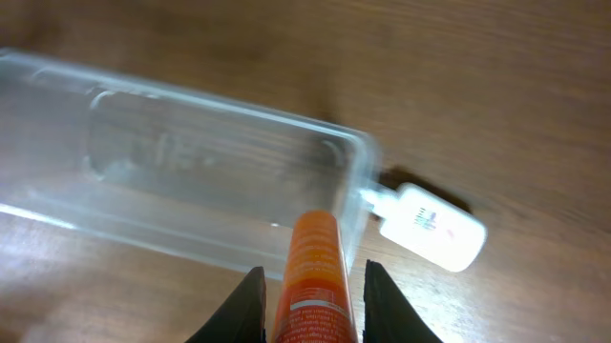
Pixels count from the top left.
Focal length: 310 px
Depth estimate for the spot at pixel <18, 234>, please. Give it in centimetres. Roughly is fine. approximately 37 cm
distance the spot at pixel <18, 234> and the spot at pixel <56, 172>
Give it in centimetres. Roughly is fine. approximately 10 cm
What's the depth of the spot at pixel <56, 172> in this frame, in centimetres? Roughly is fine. approximately 36 cm
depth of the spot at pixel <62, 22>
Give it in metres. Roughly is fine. approximately 0.34 m
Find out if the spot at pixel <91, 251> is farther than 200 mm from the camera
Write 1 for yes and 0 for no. 1
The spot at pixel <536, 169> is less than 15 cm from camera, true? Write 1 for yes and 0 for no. 0
